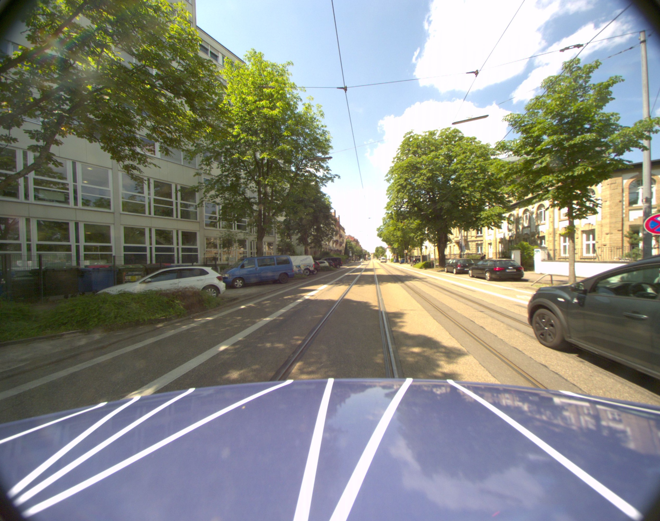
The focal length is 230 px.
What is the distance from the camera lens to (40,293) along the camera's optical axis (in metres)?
8.84

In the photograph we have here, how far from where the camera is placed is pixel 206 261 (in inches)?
774

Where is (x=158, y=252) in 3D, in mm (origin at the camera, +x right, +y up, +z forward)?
(-13179, 811, 17679)

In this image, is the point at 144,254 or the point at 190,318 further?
the point at 144,254

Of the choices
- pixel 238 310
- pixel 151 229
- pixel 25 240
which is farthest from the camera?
pixel 151 229

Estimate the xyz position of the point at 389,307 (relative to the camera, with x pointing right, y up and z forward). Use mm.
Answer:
(1956, -1483, 7819)

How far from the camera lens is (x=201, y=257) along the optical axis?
2012cm

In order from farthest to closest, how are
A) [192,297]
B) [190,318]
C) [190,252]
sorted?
[190,252] → [192,297] → [190,318]

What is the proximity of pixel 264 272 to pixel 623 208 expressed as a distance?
88.7 ft

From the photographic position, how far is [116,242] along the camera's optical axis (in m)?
15.7

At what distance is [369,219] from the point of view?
23.6 m

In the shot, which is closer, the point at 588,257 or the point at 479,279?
the point at 479,279

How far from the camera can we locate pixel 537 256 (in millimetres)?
17193

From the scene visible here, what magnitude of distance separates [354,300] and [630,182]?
2425cm

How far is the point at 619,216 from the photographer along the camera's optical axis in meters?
17.7

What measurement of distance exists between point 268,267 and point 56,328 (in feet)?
33.0

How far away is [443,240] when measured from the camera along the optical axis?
88.8 ft

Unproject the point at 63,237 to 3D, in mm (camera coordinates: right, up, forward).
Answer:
(-19783, 1848, 17111)

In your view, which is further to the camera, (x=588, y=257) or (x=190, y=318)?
(x=588, y=257)

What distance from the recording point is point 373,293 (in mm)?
10763

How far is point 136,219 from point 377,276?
1898 cm

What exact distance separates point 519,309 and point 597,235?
20.3m

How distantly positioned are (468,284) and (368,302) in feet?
29.1
